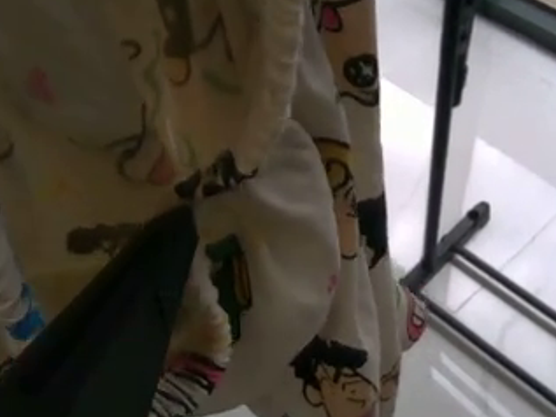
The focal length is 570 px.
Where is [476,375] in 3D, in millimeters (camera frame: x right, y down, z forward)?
(317, 269, 865)

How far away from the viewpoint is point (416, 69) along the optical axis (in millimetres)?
1202

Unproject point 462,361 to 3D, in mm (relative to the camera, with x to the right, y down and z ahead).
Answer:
(300, 250, 883)

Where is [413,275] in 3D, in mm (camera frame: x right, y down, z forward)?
(236, 117, 964)

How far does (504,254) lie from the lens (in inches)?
37.89

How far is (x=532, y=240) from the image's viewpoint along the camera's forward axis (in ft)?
3.163

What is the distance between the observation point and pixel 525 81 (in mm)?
1152

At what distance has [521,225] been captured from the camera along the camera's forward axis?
986 millimetres

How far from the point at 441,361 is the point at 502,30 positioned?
2.539 feet

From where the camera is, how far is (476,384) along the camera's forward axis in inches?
33.80

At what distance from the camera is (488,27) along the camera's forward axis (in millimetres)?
1249

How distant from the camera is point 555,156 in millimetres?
1043

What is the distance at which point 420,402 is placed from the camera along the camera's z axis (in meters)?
0.868
